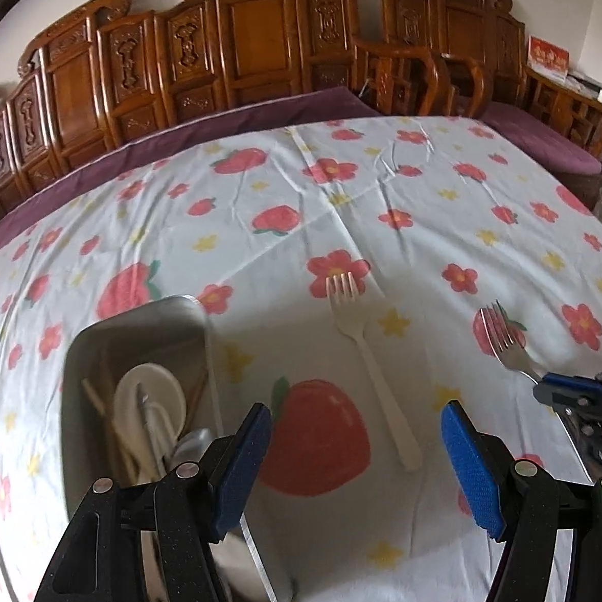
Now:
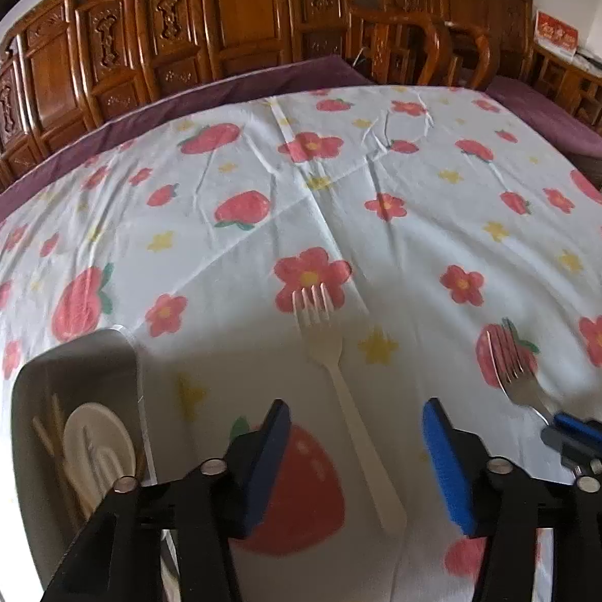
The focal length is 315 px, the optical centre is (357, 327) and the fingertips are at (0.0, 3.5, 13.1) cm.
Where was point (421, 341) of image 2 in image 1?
[429, 319]
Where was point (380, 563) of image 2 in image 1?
[402, 501]
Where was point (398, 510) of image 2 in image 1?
[416, 450]
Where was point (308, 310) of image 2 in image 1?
[338, 296]
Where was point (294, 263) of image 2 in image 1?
[323, 261]
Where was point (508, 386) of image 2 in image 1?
[501, 354]
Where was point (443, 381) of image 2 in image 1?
[447, 349]
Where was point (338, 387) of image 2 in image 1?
[363, 353]
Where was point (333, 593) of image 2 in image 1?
[360, 531]
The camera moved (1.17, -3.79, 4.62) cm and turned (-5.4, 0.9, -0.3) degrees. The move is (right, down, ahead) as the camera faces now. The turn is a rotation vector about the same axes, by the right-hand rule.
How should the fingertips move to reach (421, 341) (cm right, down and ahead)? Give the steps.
Same point in image 1: (429, 319)
Lens distortion: small
Without the rotation = (429, 319) rotated by (5.4, -0.9, 0.3) degrees = (424, 290)
Disparity in y = 290 − 341 = -51 px
Pixels from centre = 290 − 327 = -37 px
Depth = (focal length × move down − pixels from centre × move ahead) / disparity = (315 × (-3.79) − (-37) × 4.62) / (-51) = (-1193.85 − (-170.94)) / (-51) = -1022.91 / (-51) = 20.1 cm
Right of the camera = (x − centre x) × depth / focal length = (421 − 357) × 20.1 / 315 = 4.1 cm
Down from the camera = (y − centre y) × depth / focal length = (341 − 327) × 20.1 / 315 = 0.9 cm
From the fingertips = (right, down, depth) − fingertips = (4.1, 0.9, 20.1) − (0.0, 3.5, 13.1) = (4.1, -2.6, 7.0) cm
Between the fingers? no
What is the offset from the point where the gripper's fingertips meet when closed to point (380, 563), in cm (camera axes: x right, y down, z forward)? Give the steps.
Same point in image 1: (402, 501)
Lens distortion: too large to triangulate
Depth ≈ 13.5 cm
Right of the camera ≈ 1.3 cm
Down from the camera ≈ 12.8 cm
From the fingertips = (right, down, depth) − fingertips = (1.3, 12.8, 13.5) − (0.0, 3.5, 13.1) = (1.3, 9.3, 0.4) cm
Between the fingers? no
